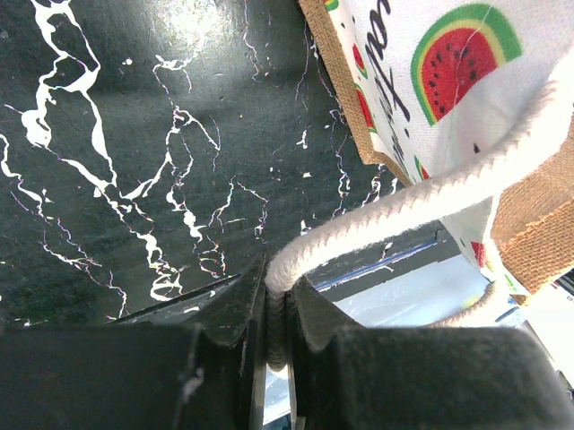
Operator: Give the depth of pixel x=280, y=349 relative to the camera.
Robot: 10.2 cm
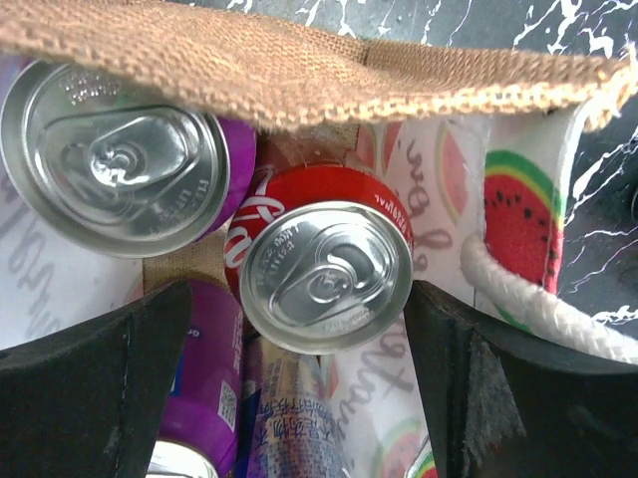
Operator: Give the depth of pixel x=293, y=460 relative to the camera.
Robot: 15.9 cm
